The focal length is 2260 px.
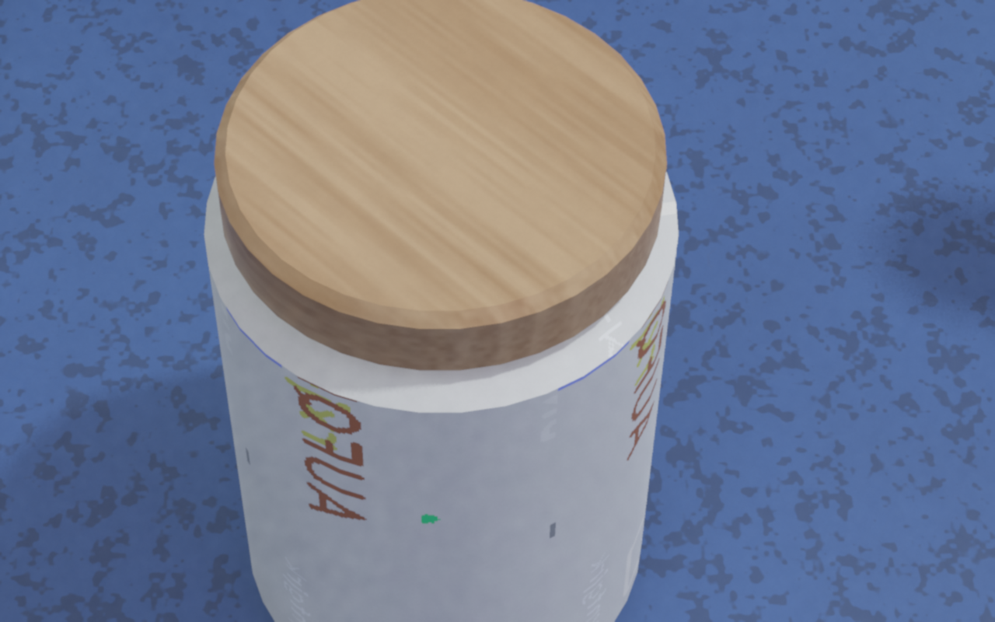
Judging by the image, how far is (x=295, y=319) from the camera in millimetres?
361

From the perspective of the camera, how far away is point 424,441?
369 mm

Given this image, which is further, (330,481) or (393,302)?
(330,481)

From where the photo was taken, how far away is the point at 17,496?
18.77 inches

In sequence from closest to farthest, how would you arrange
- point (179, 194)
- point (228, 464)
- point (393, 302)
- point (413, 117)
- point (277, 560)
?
point (393, 302), point (413, 117), point (277, 560), point (228, 464), point (179, 194)

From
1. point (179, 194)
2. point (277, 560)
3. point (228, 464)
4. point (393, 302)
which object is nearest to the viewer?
point (393, 302)

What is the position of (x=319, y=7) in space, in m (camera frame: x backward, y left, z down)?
(-0.565, 0.044, -0.076)

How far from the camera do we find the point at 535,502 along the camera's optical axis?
39.0 cm

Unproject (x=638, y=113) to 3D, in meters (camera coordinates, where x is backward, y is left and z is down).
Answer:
(-0.375, -0.023, -0.033)

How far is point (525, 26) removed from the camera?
38.7 centimetres

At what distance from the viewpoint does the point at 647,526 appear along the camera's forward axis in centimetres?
47.4

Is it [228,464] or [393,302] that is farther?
[228,464]

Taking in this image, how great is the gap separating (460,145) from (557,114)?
1.7 centimetres

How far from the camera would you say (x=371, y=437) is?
370mm

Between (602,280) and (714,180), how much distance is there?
0.181 metres

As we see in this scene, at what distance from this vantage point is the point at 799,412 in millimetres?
492

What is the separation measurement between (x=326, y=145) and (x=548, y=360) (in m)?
0.051

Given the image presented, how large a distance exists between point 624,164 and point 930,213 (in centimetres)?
17.8

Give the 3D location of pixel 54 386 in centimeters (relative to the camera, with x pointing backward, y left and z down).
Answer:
(-49.4, 9.7, 1.7)

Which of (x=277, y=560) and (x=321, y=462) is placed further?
(x=277, y=560)

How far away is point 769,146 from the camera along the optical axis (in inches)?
21.22

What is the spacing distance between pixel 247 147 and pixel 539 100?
0.161ft

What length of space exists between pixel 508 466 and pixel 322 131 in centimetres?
6.4
